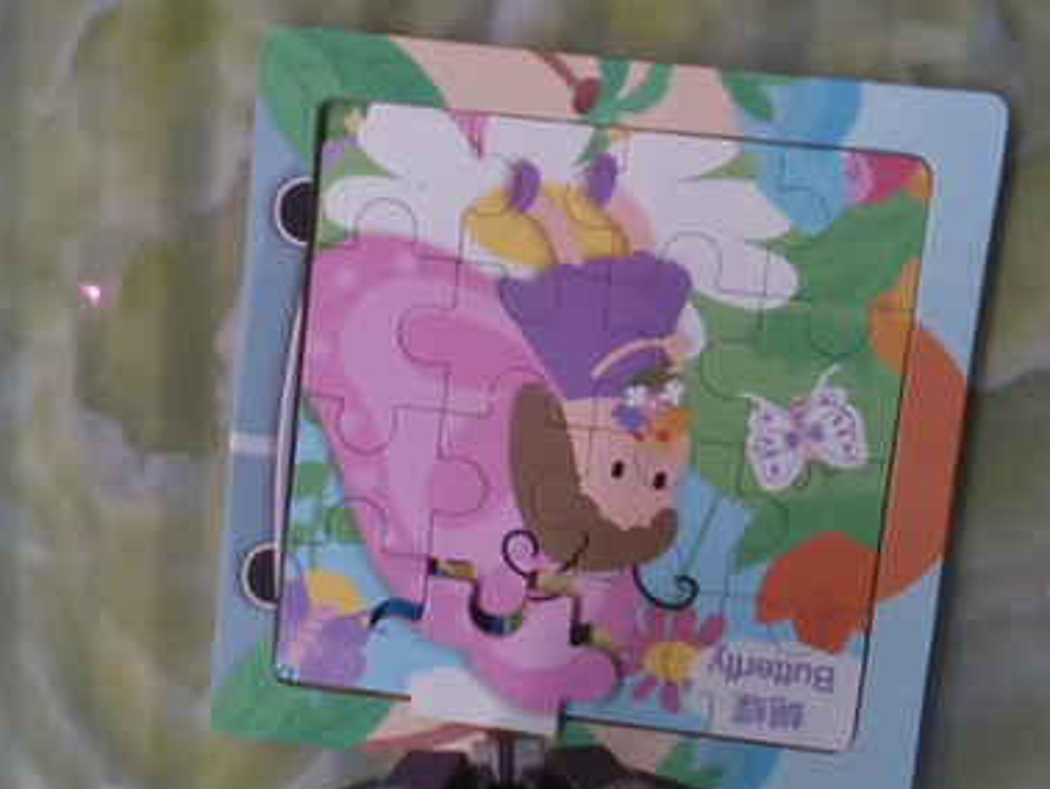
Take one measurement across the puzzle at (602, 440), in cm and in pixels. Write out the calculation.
Physical size: about 13.4 cm
Opposite edges: (578, 719), (636, 69)
Apparent size = sqrt((636 - 578)^2 + (719 - 69)^2) = 653 px
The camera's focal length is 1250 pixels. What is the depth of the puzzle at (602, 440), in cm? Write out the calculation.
Depth = focal length * physical size / apparent size = 1250 * 13.4 / 653 = 25.7 cm
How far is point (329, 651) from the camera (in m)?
0.27
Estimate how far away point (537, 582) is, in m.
0.26
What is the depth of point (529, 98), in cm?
25.1
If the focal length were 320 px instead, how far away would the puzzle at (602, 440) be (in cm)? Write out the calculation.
Depth = focal length * physical size / apparent size = 320 * 13.4 / 653 = 6.6 cm
